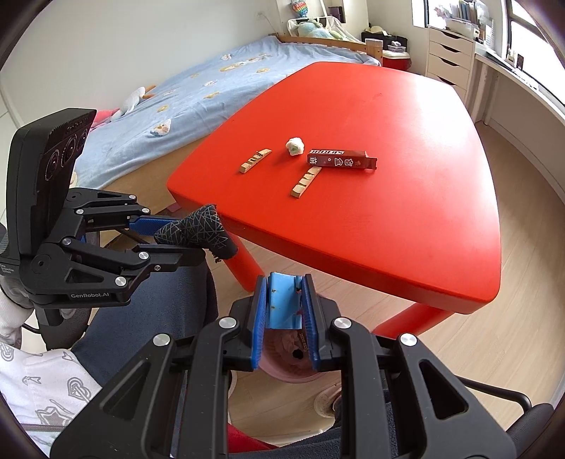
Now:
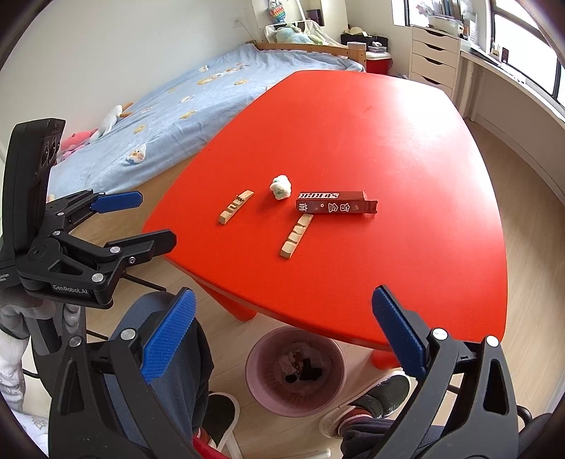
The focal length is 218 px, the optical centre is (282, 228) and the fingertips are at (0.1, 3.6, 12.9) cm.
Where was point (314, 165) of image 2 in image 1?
[325, 133]
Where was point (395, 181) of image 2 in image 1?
[395, 149]
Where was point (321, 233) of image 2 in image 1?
[327, 181]
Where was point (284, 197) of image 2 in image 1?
[297, 153]
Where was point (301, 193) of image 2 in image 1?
[312, 149]
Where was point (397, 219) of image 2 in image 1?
[394, 177]
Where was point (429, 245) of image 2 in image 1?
[422, 199]
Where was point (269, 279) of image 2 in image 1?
[280, 213]
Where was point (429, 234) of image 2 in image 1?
[423, 191]
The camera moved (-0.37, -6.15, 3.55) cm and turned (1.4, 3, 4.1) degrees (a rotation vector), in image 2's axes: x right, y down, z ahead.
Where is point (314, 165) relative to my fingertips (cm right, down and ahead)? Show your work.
Same point in image 1: (325, 133)
Lens distortion: too large to triangulate
Depth ≈ 30.1 cm
Right of the camera ≈ 4.7 cm
Down from the camera ≈ -9.1 cm
From the fingertips = (right, down, depth) − fingertips = (4.7, -9.1, 30.1) − (0.1, 3.6, 12.9) = (4.6, -12.7, 17.2) cm
Is that point where the fingertips would close? no
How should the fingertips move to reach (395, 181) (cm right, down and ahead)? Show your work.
Same point in image 1: (395, 149)
Lens distortion: too large to triangulate
Depth ≈ 25.9 cm
Right of the camera ≈ 15.1 cm
Down from the camera ≈ -6.3 cm
From the fingertips = (right, down, depth) − fingertips = (15.1, -6.3, 25.9) − (0.1, 3.6, 12.9) = (15.0, -9.9, 13.0) cm
Is that point where the fingertips would close? no
